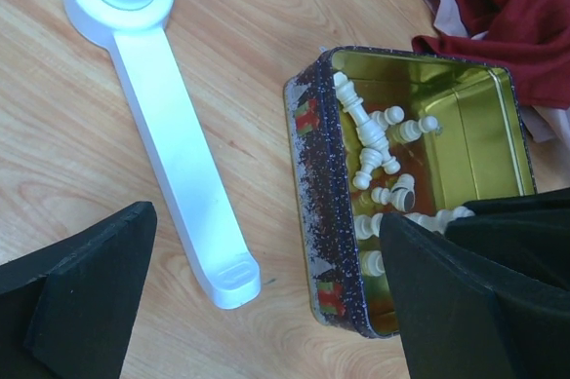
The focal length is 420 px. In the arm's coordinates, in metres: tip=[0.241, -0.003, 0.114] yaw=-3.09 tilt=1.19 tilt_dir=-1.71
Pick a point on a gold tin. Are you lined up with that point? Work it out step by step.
Gold tin: at (466, 161)
Going straight down, the gripper lands at: (196, 238)
Error right in the image: about 0.229 m
Error up in the image: about 0.079 m
Image right, in the arm's axes = (cos(yaw), sin(yaw)) = (cos(-3.09), sin(-3.09)) = (-0.999, -0.052)
Image up, in the arm's axes = (-sin(yaw), cos(yaw)) = (0.052, -0.999)
Move = error right * image right + error up * image up = 0.229 * (-0.999, -0.052) + 0.079 * (0.052, -0.999) = (-0.225, -0.091) m
Target = tip + move = (0.241, -0.003) + (-0.225, -0.091) = (0.016, -0.094) m
Length of the move = sqrt((-0.225)^2 + (-0.091)^2) = 0.243 m
Lined up (within 0.02 m)? 0.243 >= 0.02, so no
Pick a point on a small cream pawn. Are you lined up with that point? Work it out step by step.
Small cream pawn: at (371, 156)
Going straight down, the gripper lands at: (196, 238)
Error right in the image: about 0.118 m
Error up in the image: about 0.063 m
Image right, in the arm's axes = (cos(yaw), sin(yaw)) = (cos(-3.09), sin(-3.09)) = (-0.999, -0.052)
Image up, in the arm's axes = (-sin(yaw), cos(yaw)) = (0.052, -0.999)
Move = error right * image right + error up * image up = 0.118 * (-0.999, -0.052) + 0.063 * (0.052, -0.999) = (-0.115, -0.069) m
Target = tip + move = (0.241, -0.003) + (-0.115, -0.069) = (0.126, -0.072) m
Length of the move = sqrt((-0.115)^2 + (-0.069)^2) = 0.134 m
Lined up (within 0.02 m)? 0.134 >= 0.02, so no
